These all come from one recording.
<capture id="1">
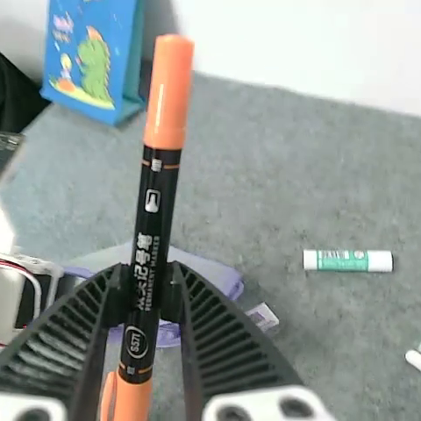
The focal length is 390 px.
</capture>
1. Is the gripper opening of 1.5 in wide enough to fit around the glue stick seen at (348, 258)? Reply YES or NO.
YES
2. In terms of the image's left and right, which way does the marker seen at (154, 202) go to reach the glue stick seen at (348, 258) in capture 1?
Right
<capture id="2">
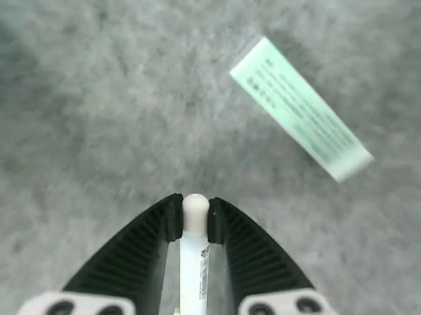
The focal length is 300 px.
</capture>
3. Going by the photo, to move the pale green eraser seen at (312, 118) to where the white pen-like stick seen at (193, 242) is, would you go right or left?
Left
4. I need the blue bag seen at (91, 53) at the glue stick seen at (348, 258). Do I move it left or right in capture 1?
Right
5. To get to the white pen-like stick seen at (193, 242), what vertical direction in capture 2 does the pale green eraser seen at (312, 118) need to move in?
Down
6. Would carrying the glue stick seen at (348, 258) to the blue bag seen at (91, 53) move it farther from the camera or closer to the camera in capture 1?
Farther
